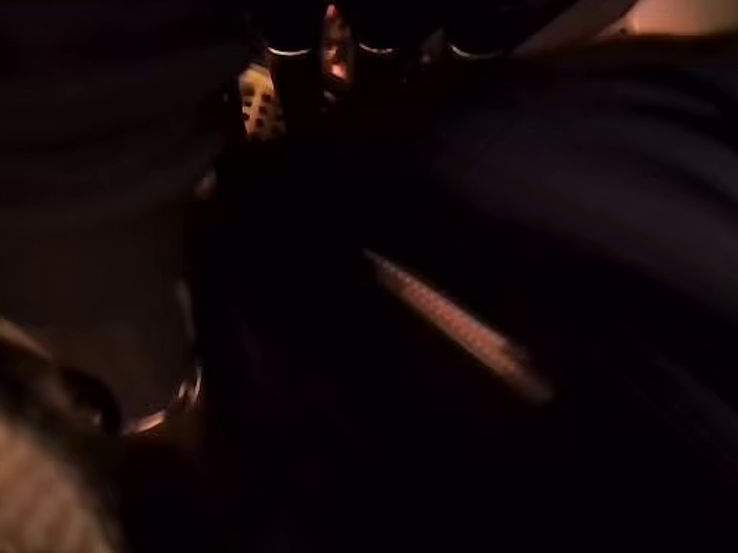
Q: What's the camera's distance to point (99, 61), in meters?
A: 0.059 m
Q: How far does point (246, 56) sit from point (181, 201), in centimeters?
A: 2.9 cm
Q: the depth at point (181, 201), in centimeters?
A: 8.4 cm
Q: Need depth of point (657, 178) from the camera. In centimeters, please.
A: 10.7 cm
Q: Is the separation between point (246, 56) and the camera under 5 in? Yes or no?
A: yes
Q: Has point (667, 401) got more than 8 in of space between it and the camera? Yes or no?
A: no
